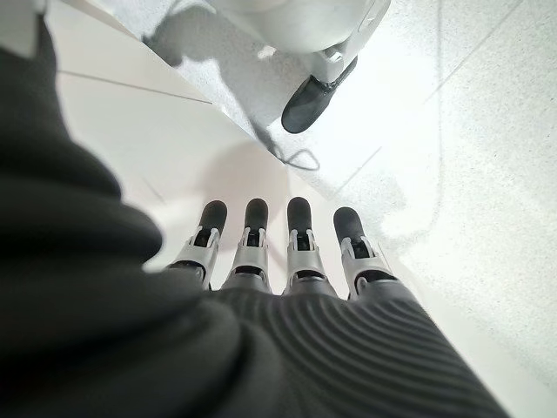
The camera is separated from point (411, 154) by 507 millimeters.
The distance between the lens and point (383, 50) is 473 millimeters.
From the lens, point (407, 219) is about 539 millimeters away.
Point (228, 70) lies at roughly 529 millimeters from the camera.
